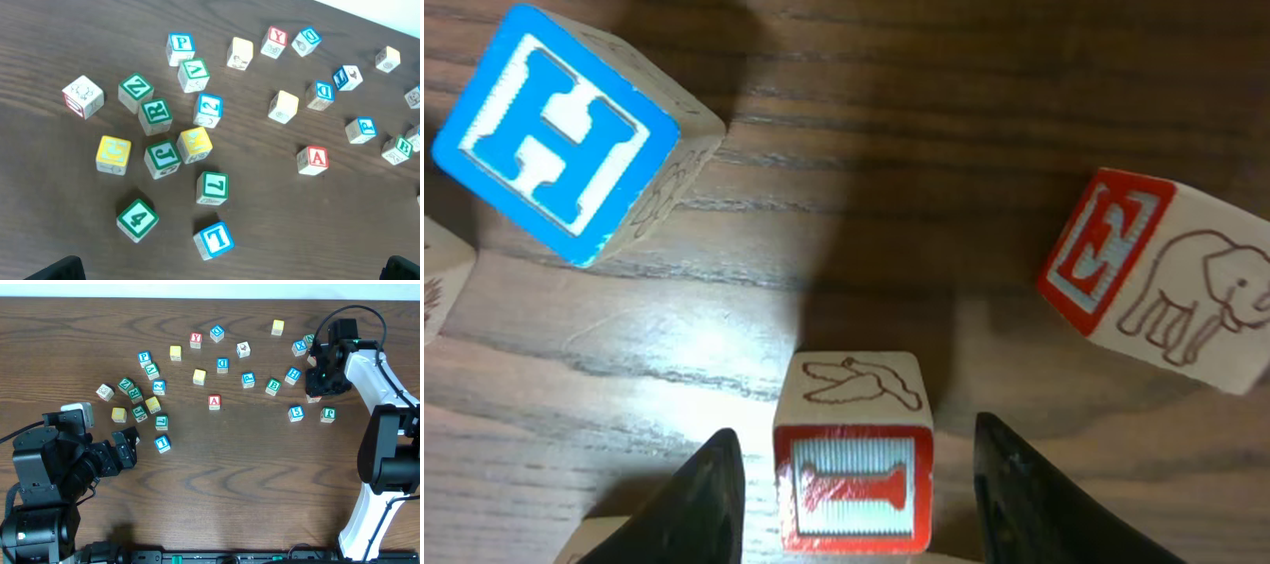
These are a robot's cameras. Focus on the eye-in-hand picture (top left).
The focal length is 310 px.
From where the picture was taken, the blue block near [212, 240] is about 32 cm away.
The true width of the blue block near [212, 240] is 4 cm.
